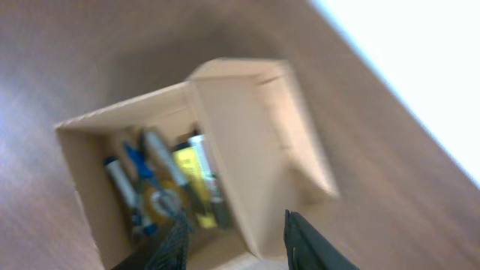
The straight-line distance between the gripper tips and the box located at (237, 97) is 227 millimetres.
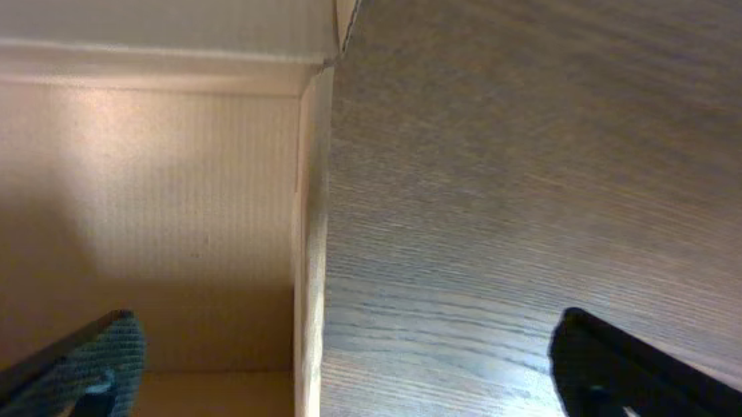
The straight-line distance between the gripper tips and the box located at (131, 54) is 83 millimetres.
